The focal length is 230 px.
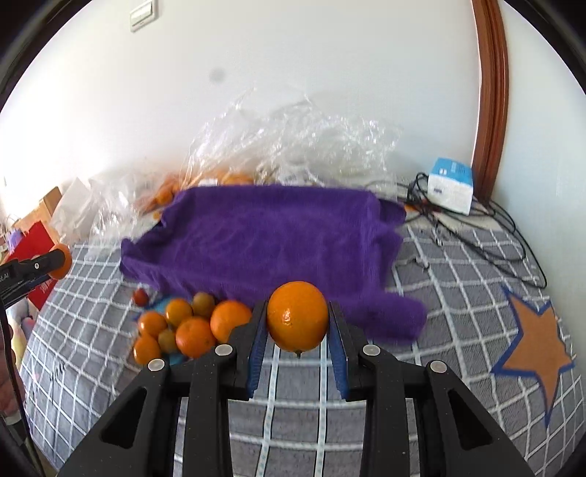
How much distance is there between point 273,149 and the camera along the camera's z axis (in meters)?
0.41

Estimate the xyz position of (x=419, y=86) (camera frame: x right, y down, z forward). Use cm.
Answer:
(25.8, -34.5, 33.3)

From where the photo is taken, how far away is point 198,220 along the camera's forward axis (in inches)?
14.06

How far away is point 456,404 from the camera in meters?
0.04

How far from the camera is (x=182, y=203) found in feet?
1.17

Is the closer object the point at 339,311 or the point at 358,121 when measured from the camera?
the point at 339,311

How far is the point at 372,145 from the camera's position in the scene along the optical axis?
0.36m

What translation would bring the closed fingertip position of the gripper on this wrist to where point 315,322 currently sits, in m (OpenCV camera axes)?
(0.007, -0.004, -0.031)

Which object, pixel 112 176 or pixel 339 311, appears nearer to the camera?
pixel 339 311

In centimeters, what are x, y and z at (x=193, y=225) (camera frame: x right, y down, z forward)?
(-17.3, -4.1, 34.8)

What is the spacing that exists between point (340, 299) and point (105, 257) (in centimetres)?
41.4

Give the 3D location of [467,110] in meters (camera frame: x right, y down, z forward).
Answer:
(0.395, -0.323, 0.336)

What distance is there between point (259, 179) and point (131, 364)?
1.158 ft

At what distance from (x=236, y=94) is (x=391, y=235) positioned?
41.7cm

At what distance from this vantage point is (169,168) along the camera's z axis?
49.5cm

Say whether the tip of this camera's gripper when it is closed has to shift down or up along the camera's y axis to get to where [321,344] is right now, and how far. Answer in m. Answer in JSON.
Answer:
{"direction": "down", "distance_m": 0.049}

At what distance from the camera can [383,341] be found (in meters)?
0.18

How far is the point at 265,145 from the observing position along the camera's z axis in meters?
0.41

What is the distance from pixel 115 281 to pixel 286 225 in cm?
28.5

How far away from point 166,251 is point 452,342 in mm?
382

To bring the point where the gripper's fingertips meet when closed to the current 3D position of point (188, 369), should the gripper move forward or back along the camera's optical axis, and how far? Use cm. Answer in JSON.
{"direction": "back", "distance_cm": 6.3}

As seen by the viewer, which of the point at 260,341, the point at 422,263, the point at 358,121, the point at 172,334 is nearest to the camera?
the point at 260,341

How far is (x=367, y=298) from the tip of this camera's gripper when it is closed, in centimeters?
7.7

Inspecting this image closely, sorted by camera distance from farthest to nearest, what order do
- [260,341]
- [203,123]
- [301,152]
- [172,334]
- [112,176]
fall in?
1. [112,176]
2. [203,123]
3. [301,152]
4. [172,334]
5. [260,341]

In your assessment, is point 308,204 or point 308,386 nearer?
point 308,386

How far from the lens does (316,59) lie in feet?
1.08

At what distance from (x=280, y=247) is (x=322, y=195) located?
0.363ft
